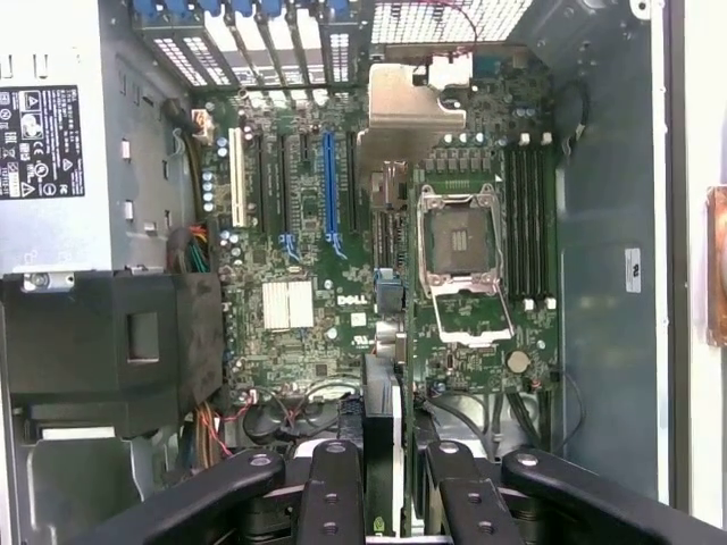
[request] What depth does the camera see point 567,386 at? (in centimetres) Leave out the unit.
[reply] 40
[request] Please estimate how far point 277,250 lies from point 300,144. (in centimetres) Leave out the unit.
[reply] 10
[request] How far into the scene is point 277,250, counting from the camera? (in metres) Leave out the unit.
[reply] 0.40
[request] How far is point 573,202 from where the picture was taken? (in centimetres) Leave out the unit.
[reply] 39
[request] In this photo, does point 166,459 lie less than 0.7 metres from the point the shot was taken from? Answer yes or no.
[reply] yes
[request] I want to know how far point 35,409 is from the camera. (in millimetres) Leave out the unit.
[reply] 264
